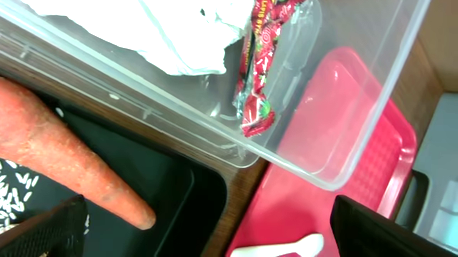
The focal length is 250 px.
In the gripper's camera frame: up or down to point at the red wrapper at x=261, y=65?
up
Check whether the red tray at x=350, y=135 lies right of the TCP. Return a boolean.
true
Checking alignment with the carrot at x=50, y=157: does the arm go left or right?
left
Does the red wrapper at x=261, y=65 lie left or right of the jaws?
right
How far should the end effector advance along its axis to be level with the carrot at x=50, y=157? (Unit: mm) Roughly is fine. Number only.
44
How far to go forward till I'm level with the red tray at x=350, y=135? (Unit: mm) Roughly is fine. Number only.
75
